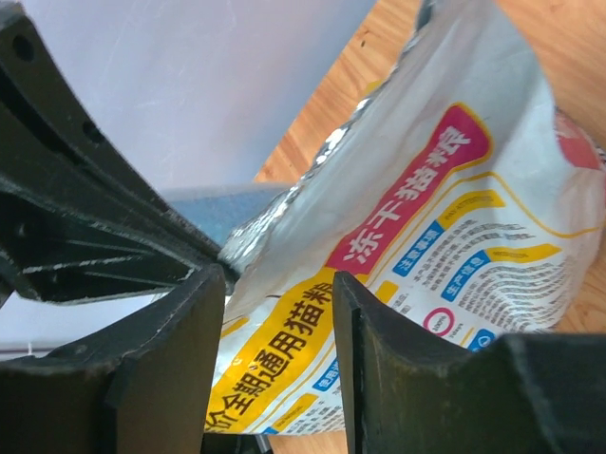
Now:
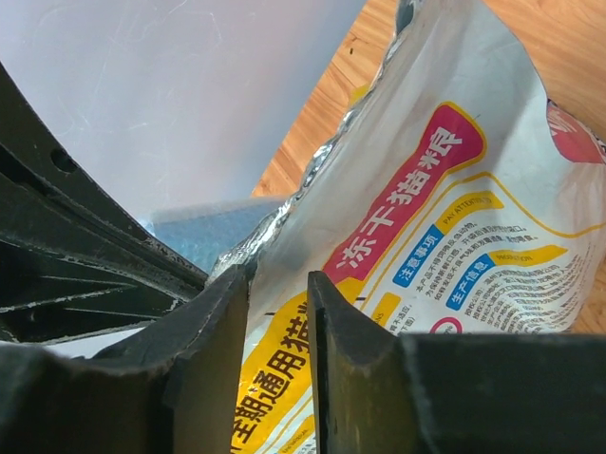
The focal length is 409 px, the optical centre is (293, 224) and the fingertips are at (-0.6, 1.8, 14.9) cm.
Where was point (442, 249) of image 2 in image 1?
[441, 243]
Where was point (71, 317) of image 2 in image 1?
[91, 281]
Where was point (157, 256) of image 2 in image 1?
[176, 228]
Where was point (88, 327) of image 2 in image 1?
[107, 290]
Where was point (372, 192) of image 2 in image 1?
[382, 186]
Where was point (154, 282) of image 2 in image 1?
[173, 251]
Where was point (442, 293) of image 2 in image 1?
[438, 285]
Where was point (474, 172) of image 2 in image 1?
[479, 171]
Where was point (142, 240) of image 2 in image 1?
[163, 212]
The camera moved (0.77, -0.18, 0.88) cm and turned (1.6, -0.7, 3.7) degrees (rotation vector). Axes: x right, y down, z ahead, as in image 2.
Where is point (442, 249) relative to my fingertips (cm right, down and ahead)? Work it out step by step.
In image 1: (441, 243)
Lens distortion: small
Corrected for the turn = (441, 243) rotated by (-1.6, 0.7, -3.7) degrees = (448, 245)
Shift in x = 448 - 442 = 6 px, too small to triangulate
Depth ~ 18.6 cm
Right of the camera = (x - centre x) * depth / focal length = (442 - 293) * 18.6 / 409 = 6.8 cm
Down from the camera = (y - centre y) * depth / focal length = (249 - 224) * 18.6 / 409 = 1.1 cm
Offset = (right, down, depth) - fingertips = (6.8, 1.1, 18.6) - (-0.6, 1.8, 14.9) = (7.4, -0.7, 3.7) cm
Between the fingers? no
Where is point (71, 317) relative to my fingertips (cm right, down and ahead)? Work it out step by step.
In image 1: (91, 281)
Lens distortion: small
Corrected for the turn = (91, 281) rotated by (-1.6, 0.7, -3.7) degrees = (101, 305)
Shift in x = 101 - 71 = 30 px
Pixels from centre = 101 - 293 = -192 px
Depth = (focal length * move right - pixels from centre * move ahead) / shift = (409 * 0.77 - (-192) * 0.88) / 30 = (314.93 - (-168.96)) / 30 = 483.89 / 30 = 16.1 cm
Right of the camera = (x - centre x) * depth / focal length = (71 - 293) * 16.1 / 409 = -8.7 cm
Down from the camera = (y - centre y) * depth / focal length = (317 - 224) * 16.1 / 409 = 3.7 cm
Offset = (right, down, depth) - fingertips = (-8.7, 3.7, 16.1) - (-0.6, 1.8, 14.9) = (-8.1, 1.9, 1.2) cm
Between the fingers? no
